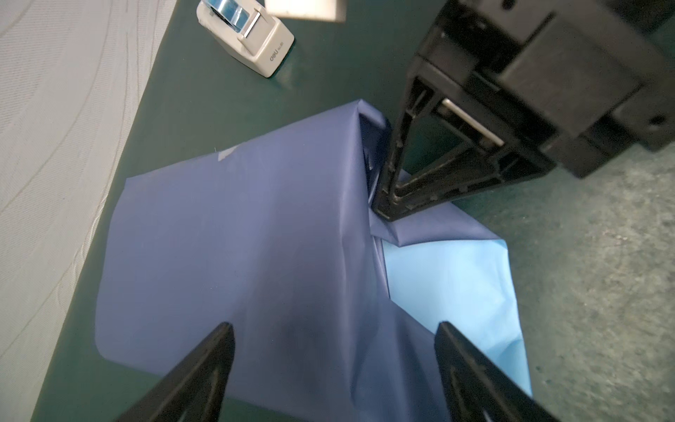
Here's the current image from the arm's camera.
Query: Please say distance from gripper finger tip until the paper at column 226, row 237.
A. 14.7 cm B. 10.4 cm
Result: B
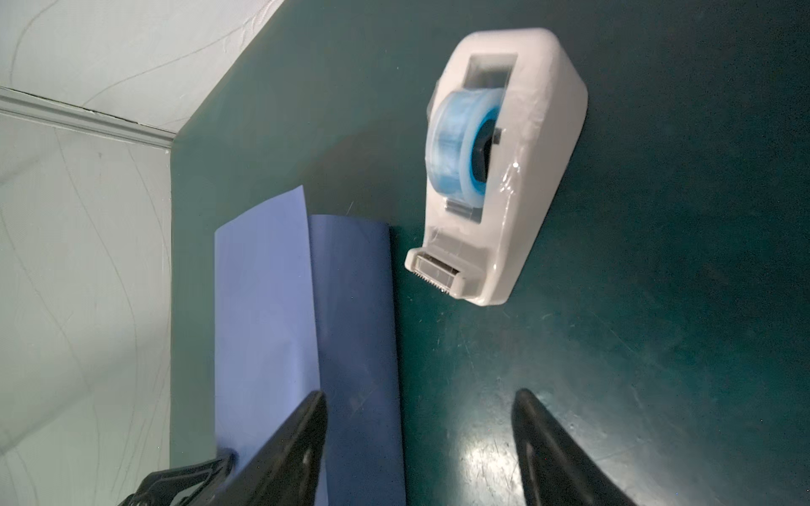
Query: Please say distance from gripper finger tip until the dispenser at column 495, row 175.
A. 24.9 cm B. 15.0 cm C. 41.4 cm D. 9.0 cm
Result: D
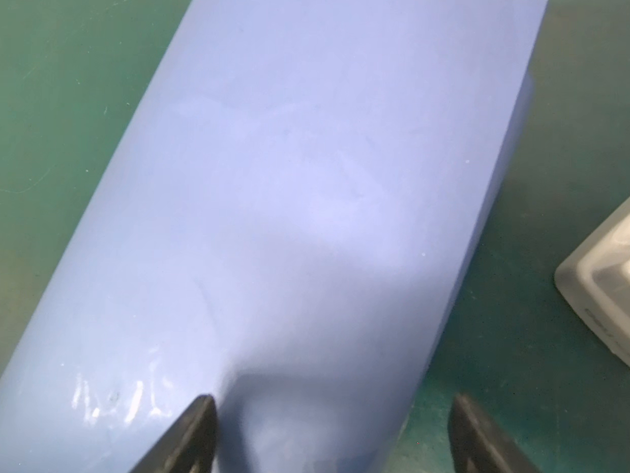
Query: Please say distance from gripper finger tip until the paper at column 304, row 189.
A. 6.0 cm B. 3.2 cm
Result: A
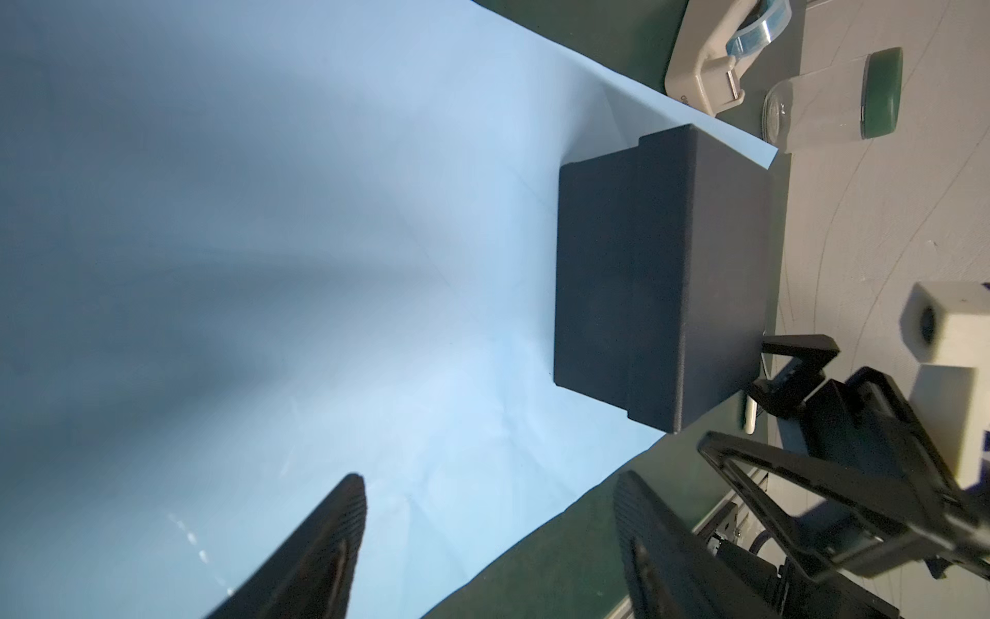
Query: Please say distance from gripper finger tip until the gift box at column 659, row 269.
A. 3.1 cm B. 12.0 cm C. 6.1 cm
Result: B
